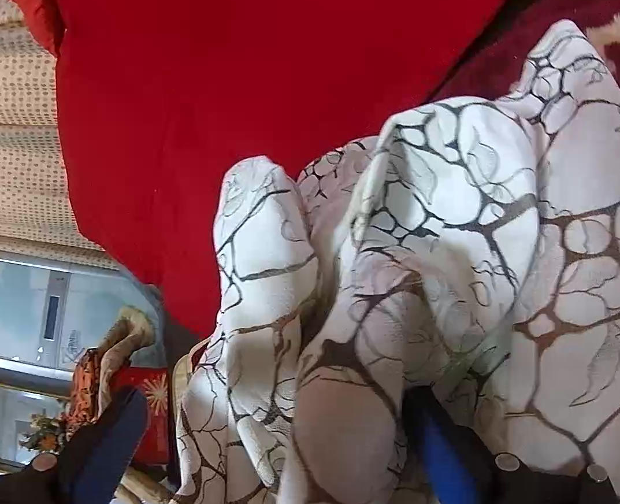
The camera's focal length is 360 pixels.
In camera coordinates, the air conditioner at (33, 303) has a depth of 1089 millimetres.
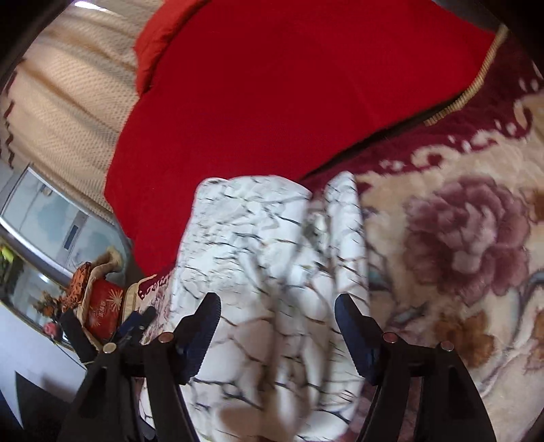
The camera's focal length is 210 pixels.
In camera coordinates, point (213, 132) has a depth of 407 millimetres.
